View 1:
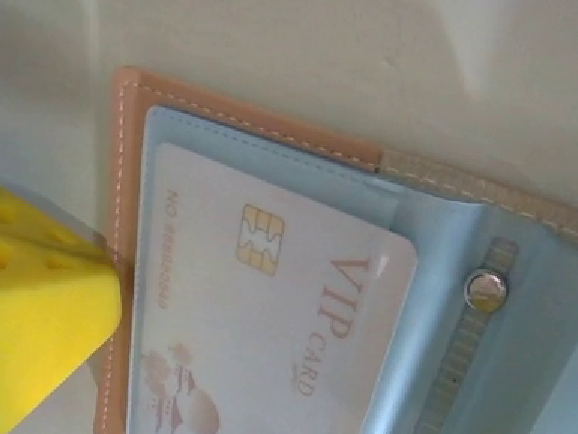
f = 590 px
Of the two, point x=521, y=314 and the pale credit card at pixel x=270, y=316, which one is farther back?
The pale credit card at pixel x=270, y=316 is further away.

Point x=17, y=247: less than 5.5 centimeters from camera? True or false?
False

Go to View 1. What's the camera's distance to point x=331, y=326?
About 10.2 centimeters.

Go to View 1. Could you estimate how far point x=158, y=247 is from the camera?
Approximately 12.2 centimeters.

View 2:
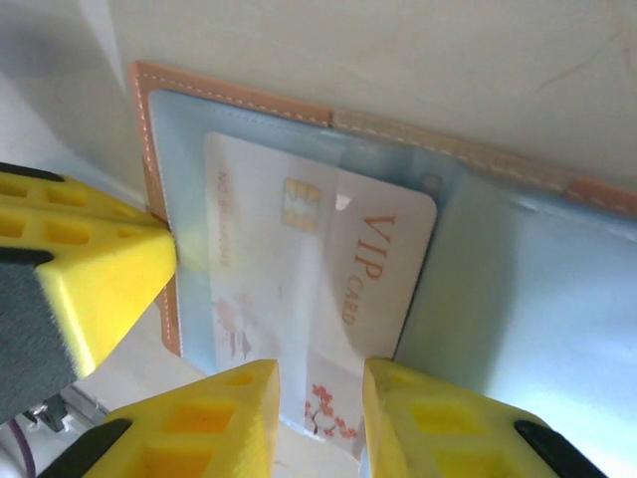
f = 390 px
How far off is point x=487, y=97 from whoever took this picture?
Roughly 6.4 centimeters from the viewpoint.

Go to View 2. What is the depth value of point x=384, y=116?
About 7.4 centimeters from the camera.

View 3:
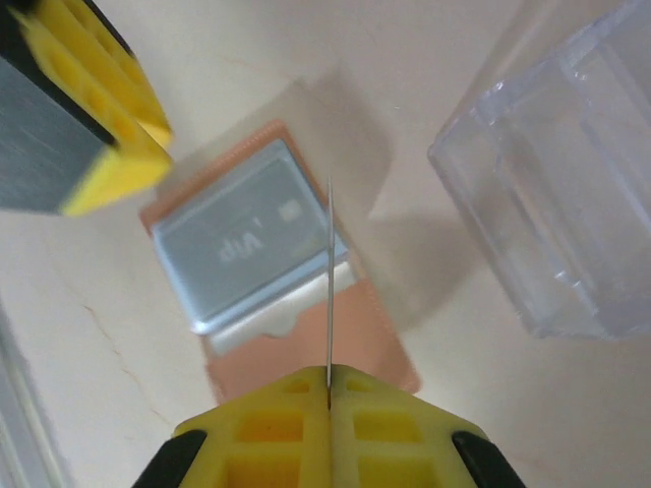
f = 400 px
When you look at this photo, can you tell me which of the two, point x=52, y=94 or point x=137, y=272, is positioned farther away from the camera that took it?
Point x=137, y=272 is the farther one.

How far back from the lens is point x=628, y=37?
Close to 18.0 centimeters.

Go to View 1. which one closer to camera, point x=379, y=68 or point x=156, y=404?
Closer: point x=379, y=68

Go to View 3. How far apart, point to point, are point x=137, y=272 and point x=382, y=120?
The distance is about 17.1 centimeters.

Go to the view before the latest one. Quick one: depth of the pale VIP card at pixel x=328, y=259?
Estimated at 9.0 centimeters.

